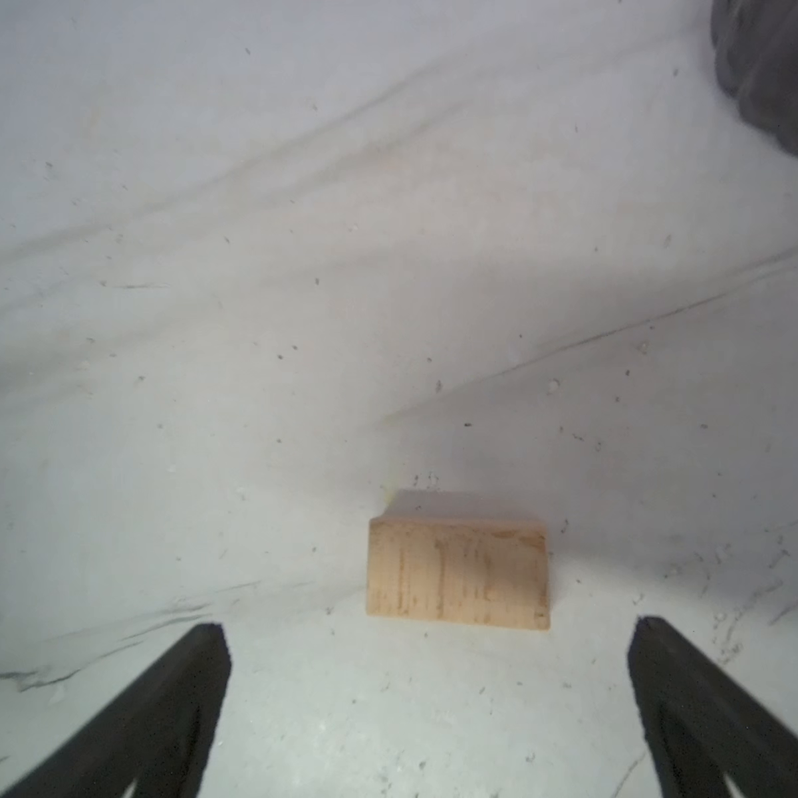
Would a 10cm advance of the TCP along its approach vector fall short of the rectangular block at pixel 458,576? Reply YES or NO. NO
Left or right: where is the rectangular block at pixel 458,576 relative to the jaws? right
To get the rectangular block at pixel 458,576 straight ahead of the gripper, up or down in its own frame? down
